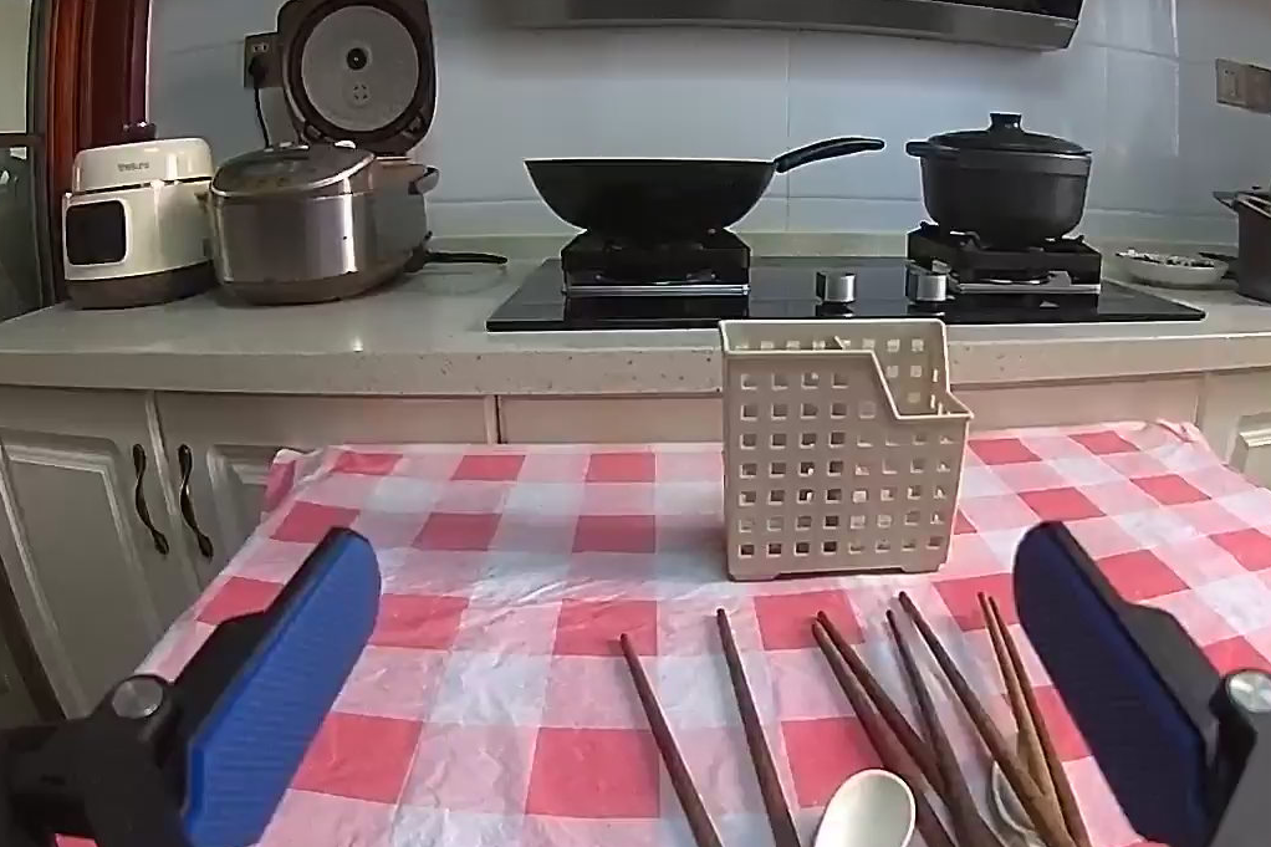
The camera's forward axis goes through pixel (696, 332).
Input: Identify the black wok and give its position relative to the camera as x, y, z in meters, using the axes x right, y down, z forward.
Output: -0.077, -0.132, 0.836
